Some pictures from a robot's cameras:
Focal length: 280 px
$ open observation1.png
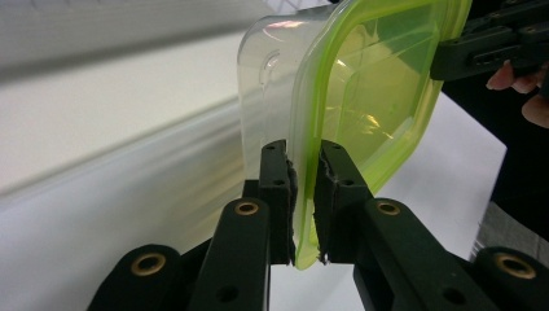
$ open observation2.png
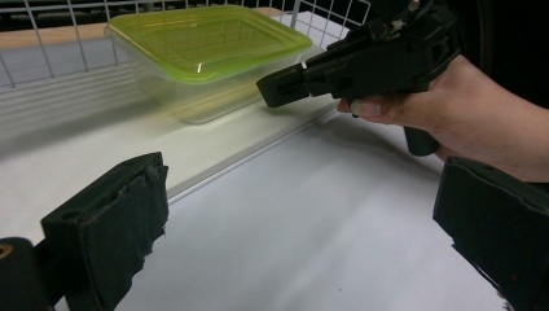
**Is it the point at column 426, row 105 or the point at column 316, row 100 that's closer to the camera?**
the point at column 426, row 105

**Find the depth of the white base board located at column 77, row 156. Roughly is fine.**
18cm

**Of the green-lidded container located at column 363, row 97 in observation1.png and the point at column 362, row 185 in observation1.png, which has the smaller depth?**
the point at column 362, row 185 in observation1.png

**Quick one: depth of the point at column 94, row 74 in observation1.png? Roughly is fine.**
22cm

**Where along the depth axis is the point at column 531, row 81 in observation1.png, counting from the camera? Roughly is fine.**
20cm

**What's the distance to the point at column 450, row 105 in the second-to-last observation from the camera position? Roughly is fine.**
43cm

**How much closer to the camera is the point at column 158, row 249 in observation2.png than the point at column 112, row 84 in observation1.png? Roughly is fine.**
6cm

